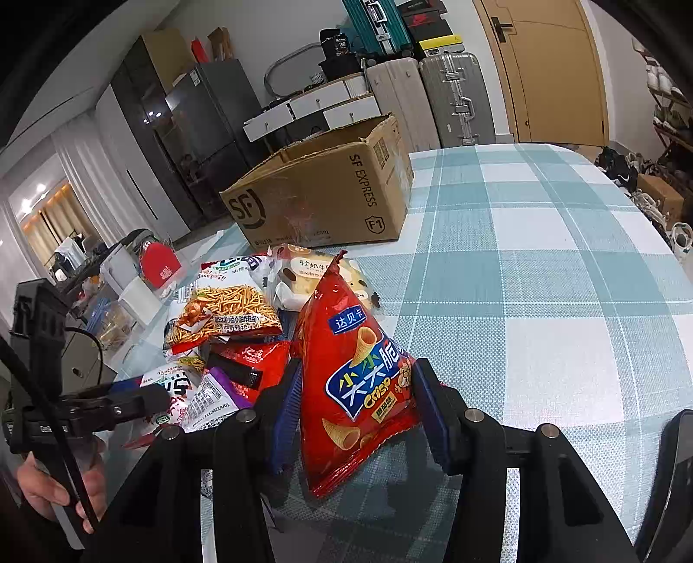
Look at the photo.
is pixel (456, 482) nearer to camera compared to pixel (153, 163)
Answer yes or no.
yes

Depth estimate for pixel (265, 490), please. I need it in m. Round it.
~0.12 meters

Can you tell if pixel (402, 366) is more than 0.2 meters away from the camera? Answer yes or no.
no

camera to pixel (439, 81) distance pls
I need it in m. Round it.
~1.10 meters

